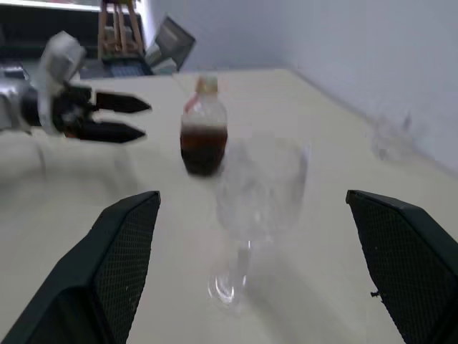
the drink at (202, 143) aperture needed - 64 mm
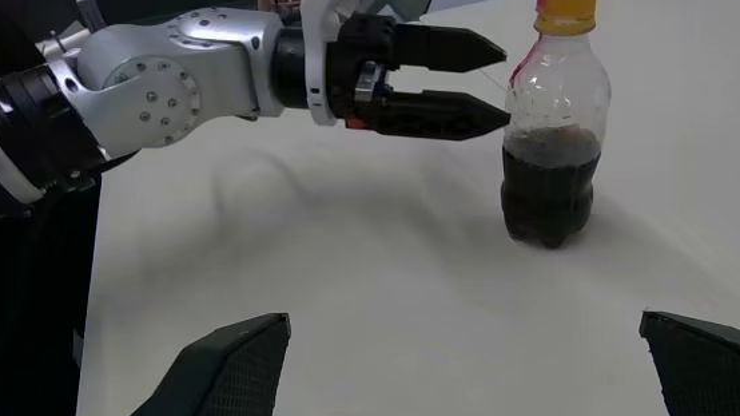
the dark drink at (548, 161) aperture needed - 56 mm
